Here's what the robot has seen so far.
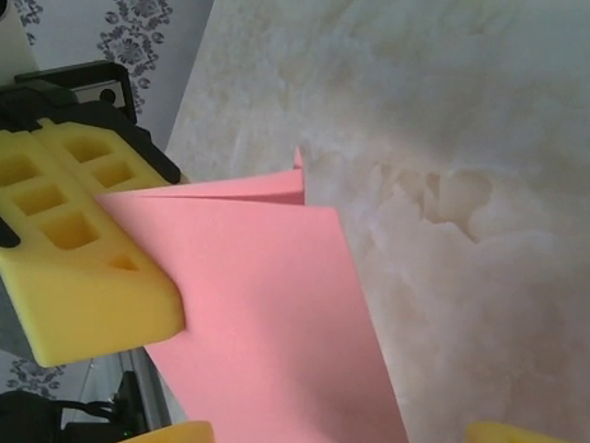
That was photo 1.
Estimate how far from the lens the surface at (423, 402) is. About 19 centimeters.
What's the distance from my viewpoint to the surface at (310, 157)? About 32 centimeters.
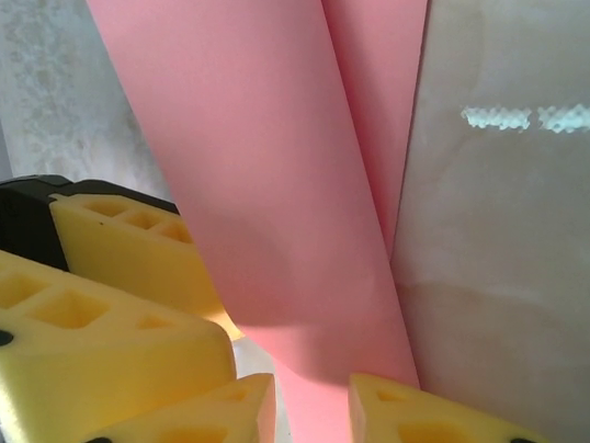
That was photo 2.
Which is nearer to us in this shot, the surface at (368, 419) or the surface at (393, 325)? The surface at (368, 419).
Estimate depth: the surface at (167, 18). About 8 centimeters.
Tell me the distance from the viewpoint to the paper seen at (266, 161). About 8 centimeters.
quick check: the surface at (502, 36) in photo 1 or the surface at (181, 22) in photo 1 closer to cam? The surface at (502, 36) in photo 1.
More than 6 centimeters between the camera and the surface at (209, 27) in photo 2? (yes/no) Yes.
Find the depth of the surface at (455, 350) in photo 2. About 8 centimeters.
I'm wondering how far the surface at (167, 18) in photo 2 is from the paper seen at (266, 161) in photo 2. About 3 centimeters.
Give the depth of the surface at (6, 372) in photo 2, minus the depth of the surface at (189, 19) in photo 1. -56 centimeters.
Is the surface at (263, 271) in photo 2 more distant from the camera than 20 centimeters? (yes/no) No.
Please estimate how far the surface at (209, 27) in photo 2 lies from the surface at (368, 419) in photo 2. About 7 centimeters.
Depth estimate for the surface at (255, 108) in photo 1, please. About 42 centimeters.
